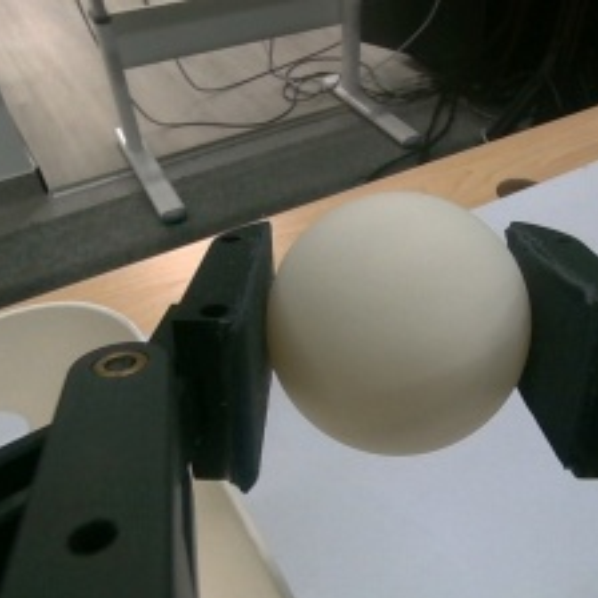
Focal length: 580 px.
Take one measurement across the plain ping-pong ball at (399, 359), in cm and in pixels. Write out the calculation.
Real size ≈ 4.6 cm
Edges: (399, 193), (399, 452)
Apparent size = 452 - 193 = 259 px
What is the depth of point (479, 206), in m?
0.528
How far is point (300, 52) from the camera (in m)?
2.440
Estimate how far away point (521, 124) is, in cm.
169.2
